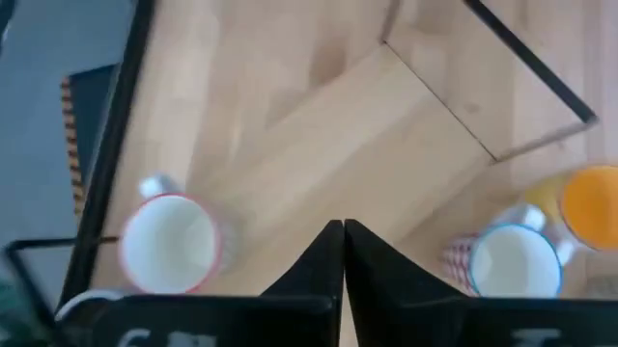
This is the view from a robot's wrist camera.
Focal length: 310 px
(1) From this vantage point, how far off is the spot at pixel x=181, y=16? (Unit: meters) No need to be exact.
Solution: It's about 0.47 meters away.
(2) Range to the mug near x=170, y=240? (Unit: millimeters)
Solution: I'd estimate 261 millimeters.
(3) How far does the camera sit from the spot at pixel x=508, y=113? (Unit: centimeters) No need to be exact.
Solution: Somewhere near 42 centimeters.
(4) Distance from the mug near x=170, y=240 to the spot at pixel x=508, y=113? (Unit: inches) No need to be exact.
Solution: Estimated: 17 inches.
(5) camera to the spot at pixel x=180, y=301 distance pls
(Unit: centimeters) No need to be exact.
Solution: Around 4 centimeters.
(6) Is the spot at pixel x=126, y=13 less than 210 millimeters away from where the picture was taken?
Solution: No
